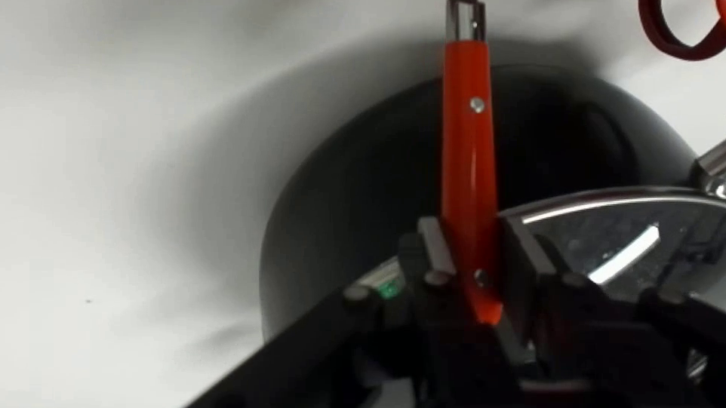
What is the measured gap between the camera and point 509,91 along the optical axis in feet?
0.787

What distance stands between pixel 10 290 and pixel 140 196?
0.345ft

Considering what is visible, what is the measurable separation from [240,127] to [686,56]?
0.645 feet

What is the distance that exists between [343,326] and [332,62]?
0.168 meters

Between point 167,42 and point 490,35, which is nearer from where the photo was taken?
point 167,42

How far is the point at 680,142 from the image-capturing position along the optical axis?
0.244 meters

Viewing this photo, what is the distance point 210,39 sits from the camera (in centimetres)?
23.2

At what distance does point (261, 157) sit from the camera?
0.284 meters

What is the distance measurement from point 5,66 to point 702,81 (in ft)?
1.125

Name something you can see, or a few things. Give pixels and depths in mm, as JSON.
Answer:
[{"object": "spoon", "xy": [466, 133], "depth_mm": 155}]

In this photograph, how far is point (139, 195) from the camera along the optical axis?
286mm

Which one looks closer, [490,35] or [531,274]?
[531,274]

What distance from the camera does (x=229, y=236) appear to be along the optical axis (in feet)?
1.055

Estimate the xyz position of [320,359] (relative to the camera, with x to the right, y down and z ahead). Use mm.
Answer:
(-8, 28, 100)

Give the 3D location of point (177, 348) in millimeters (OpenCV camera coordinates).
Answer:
(-131, 103, 397)

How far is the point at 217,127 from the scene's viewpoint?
0.265m

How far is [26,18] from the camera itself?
0.694 ft

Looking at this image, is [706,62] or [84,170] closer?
[84,170]
